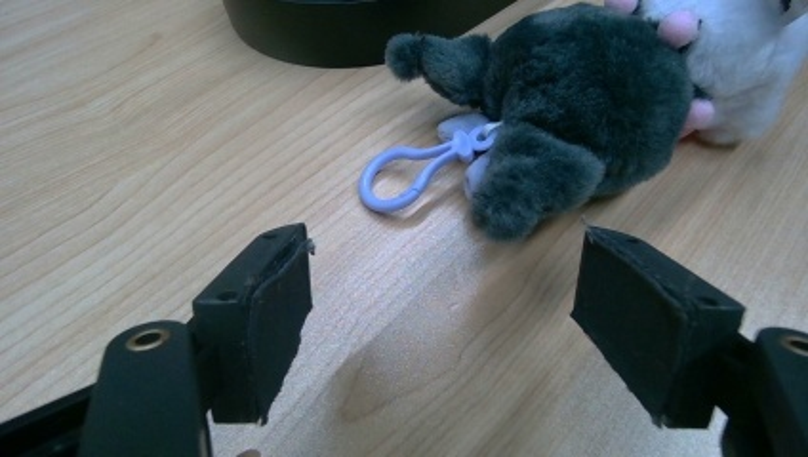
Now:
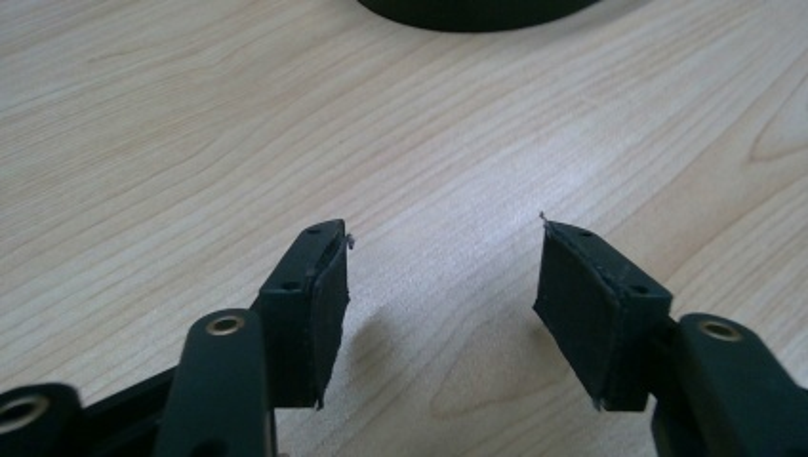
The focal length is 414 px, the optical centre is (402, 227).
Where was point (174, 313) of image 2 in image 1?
[75, 369]
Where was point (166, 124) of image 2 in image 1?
[54, 180]
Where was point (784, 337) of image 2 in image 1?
hidden
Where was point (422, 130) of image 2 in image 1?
[316, 160]
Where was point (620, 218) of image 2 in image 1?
hidden
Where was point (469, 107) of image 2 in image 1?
[359, 134]
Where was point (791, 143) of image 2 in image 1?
hidden
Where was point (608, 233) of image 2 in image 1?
hidden
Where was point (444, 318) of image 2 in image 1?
[349, 330]
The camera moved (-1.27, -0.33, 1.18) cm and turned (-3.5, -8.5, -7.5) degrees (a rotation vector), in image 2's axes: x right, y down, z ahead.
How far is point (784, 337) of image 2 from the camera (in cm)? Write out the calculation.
Same point in image 1: hidden, so can't triangulate
Depth ≈ 10.4 cm
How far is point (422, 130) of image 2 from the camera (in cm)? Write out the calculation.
Same point in image 1: (316, 160)
Lens distortion: small
Without the rotation = (316, 160) rotated by (3.5, 8.5, 7.5) degrees = (389, 129)
Shift in x = 389 - 422 = -33 px
Pixels from centre = 389 - 402 = -13 px
Depth = (focal length × move right - pixels from centre × move ahead) / shift = (414 × (-1.27) - (-13) × 1.18) / (-33) = (-525.78 - (-15.34)) / (-33) = -510.44 / (-33) = 15.5 cm
